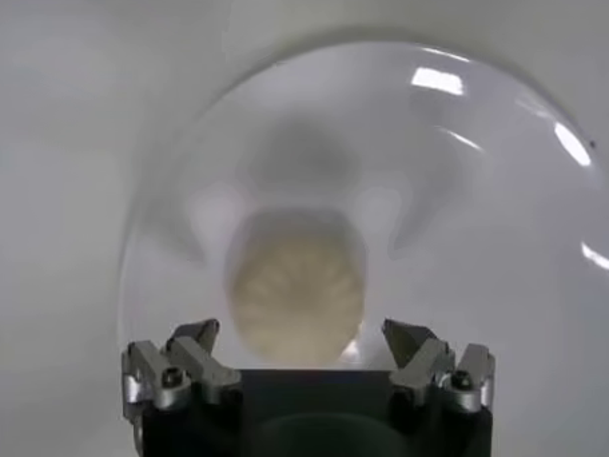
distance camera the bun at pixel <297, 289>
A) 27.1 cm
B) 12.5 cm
A) 27.1 cm
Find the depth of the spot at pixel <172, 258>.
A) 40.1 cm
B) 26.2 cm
B) 26.2 cm
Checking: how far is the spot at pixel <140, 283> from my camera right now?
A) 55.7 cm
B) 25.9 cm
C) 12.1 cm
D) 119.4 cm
B) 25.9 cm
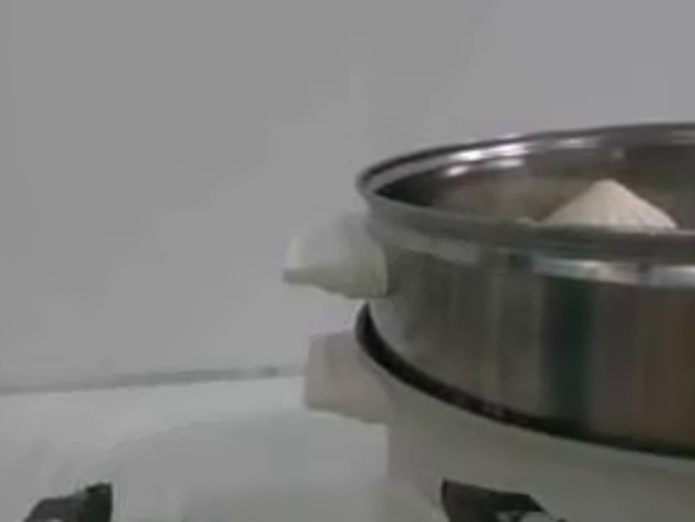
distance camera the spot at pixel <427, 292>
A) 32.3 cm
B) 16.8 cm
A) 32.3 cm
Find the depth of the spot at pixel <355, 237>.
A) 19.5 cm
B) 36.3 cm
B) 36.3 cm
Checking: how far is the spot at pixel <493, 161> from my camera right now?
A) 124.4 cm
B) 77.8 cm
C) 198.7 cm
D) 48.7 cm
D) 48.7 cm
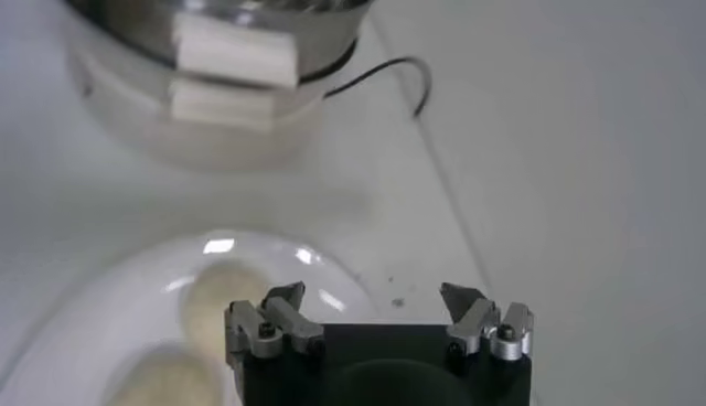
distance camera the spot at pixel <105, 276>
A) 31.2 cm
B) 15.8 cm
A) 31.2 cm
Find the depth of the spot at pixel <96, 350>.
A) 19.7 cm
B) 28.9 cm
B) 28.9 cm
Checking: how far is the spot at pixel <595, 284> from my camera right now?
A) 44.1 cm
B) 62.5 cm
A) 44.1 cm
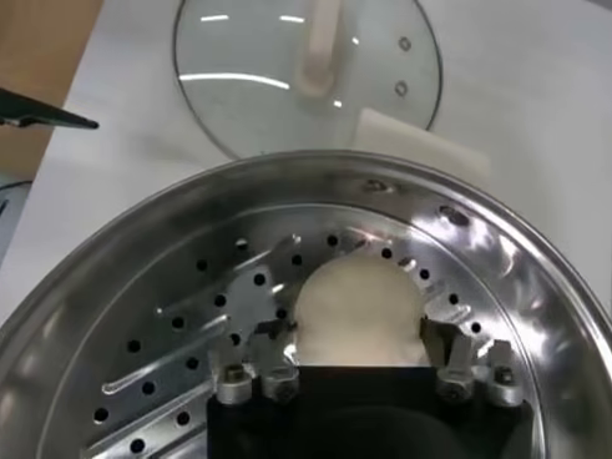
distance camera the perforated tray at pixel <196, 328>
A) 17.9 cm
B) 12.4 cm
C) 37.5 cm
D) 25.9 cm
D) 25.9 cm
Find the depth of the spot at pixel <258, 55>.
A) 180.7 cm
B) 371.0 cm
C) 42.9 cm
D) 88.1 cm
C) 42.9 cm
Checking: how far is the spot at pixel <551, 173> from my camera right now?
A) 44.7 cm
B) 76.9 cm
A) 44.7 cm
